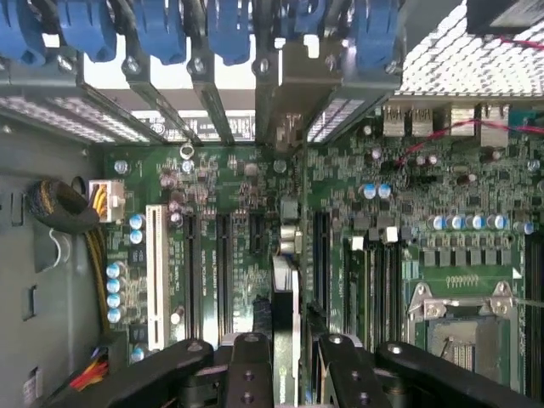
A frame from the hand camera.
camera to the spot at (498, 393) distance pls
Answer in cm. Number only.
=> 7.7
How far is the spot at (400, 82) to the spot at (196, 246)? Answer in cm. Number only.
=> 15.1
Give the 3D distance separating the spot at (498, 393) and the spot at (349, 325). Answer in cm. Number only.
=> 14.2
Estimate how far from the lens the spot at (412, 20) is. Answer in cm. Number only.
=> 10.0
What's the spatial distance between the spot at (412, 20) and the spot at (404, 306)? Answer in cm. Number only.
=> 17.5
